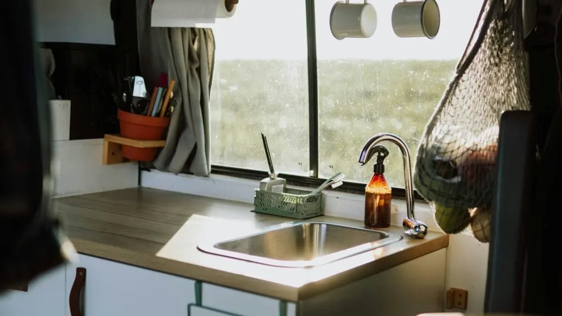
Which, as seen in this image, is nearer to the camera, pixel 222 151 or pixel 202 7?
pixel 202 7

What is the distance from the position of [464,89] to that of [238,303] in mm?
731

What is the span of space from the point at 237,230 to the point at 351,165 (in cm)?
55

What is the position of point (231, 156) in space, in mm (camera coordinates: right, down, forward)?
(-206, -8, 2867)

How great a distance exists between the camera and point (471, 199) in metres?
1.41

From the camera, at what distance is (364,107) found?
2445 mm

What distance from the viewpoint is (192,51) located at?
2.76 meters

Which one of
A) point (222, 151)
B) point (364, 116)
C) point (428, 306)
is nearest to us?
point (428, 306)

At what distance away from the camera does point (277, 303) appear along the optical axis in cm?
158

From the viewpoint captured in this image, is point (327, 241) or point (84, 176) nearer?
point (327, 241)

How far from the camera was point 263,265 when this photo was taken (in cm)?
174

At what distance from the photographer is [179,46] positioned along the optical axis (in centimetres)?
272

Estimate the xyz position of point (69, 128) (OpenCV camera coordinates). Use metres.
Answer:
(-0.84, -0.12, 2.71)

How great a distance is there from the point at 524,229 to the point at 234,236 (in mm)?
1046

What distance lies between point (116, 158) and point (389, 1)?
1308 mm

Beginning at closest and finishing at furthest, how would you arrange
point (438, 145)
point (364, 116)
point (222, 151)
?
point (438, 145) → point (364, 116) → point (222, 151)

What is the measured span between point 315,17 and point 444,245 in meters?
0.97

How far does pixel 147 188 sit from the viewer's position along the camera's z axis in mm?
2957

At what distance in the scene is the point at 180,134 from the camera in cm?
280

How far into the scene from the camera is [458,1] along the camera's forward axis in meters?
2.13

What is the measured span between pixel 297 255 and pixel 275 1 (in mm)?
999

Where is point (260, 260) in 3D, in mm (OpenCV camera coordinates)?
(-53, 265, 1765)

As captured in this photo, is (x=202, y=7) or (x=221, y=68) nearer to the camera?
(x=202, y=7)
